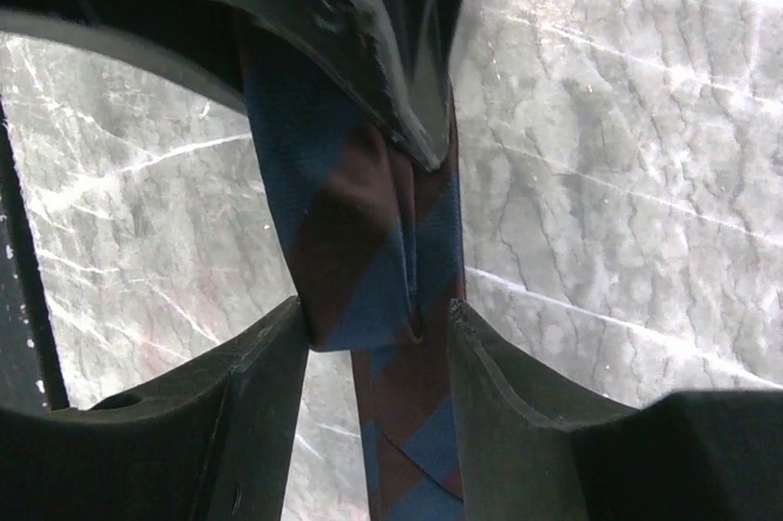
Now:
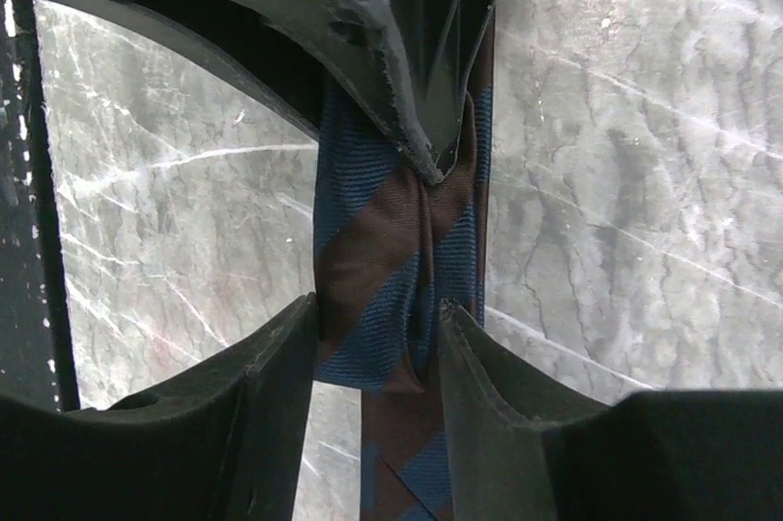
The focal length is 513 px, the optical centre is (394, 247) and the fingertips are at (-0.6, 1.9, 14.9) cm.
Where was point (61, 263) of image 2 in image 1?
[40, 280]
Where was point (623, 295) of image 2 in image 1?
[595, 238]
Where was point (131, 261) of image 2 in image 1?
[111, 268]
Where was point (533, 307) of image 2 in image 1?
[511, 261]
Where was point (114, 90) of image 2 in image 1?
[76, 98]
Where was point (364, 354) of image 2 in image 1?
[357, 334]
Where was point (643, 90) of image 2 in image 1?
[590, 38]
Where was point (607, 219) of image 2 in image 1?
[572, 167]
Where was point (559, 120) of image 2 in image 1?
[515, 77]
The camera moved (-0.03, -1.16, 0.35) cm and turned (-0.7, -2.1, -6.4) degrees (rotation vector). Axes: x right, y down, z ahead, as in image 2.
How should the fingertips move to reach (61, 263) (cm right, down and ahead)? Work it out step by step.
Same point in image 1: (40, 280)
Lens distortion: small
Corrected for the turn = (40, 280) rotated by (0.7, 2.1, 6.4) degrees = (66, 235)
Disparity in y = 235 − 263 = -28 px
Pixels from centre = 235 − 247 = -12 px
Depth = (focal length × move down − pixels from centre × move ahead) / disparity = (513 × (-1.16) − (-12) × 0.35) / (-28) = (-595.08 − (-4.2)) / (-28) = -590.88 / (-28) = 21.1 cm
Right of the camera = (x − centre x) × depth / focal length = (61 − 394) × 21.1 / 513 = -13.7 cm
Down from the camera = (y − centre y) × depth / focal length = (263 − 247) × 21.1 / 513 = 0.7 cm
Offset = (right, down, depth) − fingertips = (-13.7, 0.7, 21.1) − (-0.6, 1.9, 14.9) = (-13.1, -1.2, 6.2) cm
Would the fingertips close on that exact spot? no
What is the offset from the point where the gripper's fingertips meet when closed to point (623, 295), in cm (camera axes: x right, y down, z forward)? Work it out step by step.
Same point in image 1: (595, 238)
Lens distortion: small
Corrected for the turn = (595, 238) rotated by (0.7, 2.1, 6.4) degrees = (617, 255)
Disparity in y = 255 − 295 = -40 px
Pixels from centre = 255 − 247 = 8 px
Depth = (focal length × move down − pixels from centre × move ahead) / disparity = (513 × (-1.16) − 8 × 0.35) / (-40) = (-595.08 − 2.8) / (-40) = -597.88 / (-40) = 14.9 cm
Right of the camera = (x − centre x) × depth / focal length = (623 − 394) × 14.9 / 513 = 6.7 cm
Down from the camera = (y − centre y) × depth / focal length = (295 − 247) × 14.9 / 513 = 1.4 cm
Offset = (right, down, depth) − fingertips = (6.7, 1.4, 14.9) − (-0.6, 1.9, 14.9) = (7.3, -0.5, 0.0) cm
Would the fingertips close on that exact spot? no
